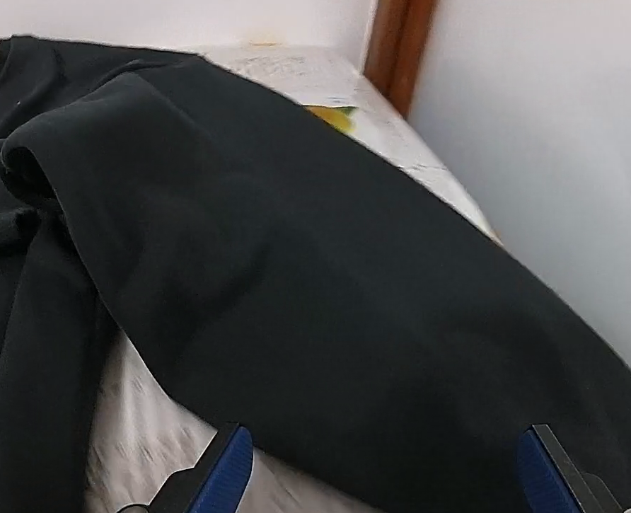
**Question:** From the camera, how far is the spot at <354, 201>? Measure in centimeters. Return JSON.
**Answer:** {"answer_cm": 21.7}

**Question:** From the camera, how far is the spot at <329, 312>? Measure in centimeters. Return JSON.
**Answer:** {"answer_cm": 16.4}

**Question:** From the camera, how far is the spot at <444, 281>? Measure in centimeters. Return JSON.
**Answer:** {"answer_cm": 18.3}

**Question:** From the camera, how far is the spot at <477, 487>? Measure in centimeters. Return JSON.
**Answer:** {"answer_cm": 12.0}

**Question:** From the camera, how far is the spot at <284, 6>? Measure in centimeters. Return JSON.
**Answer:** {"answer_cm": 40.0}

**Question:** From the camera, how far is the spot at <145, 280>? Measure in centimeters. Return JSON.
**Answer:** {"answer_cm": 15.7}

